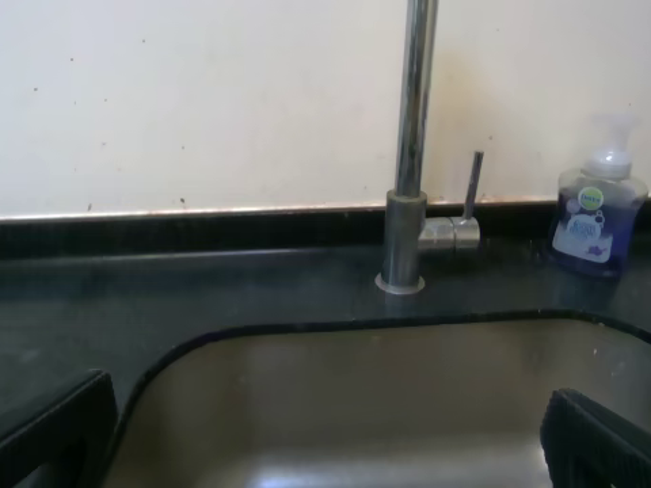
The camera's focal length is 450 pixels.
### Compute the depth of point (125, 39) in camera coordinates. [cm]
41.2 centimetres

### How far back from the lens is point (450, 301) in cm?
41.0 centimetres

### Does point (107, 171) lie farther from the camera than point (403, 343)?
yes

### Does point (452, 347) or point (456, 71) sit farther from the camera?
point (456, 71)

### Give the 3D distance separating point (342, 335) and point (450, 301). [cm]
10.8 centimetres

